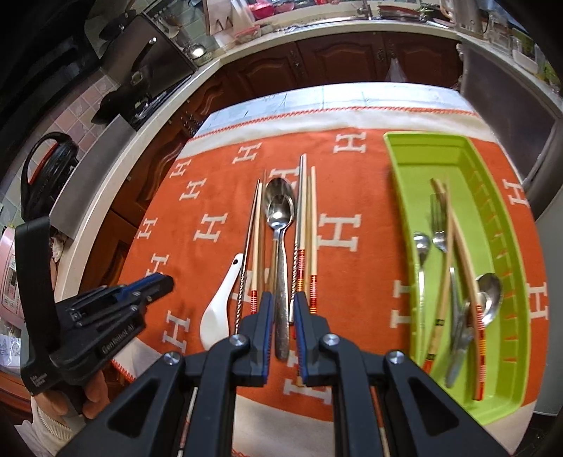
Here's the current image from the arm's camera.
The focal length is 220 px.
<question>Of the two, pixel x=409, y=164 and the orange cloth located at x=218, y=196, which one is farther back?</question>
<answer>The orange cloth located at x=218, y=196</answer>
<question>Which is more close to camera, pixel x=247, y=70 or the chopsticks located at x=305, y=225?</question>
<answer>The chopsticks located at x=305, y=225</answer>
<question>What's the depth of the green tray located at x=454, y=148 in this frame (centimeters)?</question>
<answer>18.8 centimeters</answer>
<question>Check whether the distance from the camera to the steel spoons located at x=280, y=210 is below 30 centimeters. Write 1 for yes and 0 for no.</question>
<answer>1</answer>
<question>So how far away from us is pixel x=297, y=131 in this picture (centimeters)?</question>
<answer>33.1 centimeters</answer>
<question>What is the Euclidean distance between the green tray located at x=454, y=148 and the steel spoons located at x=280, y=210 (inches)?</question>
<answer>9.4 inches</answer>
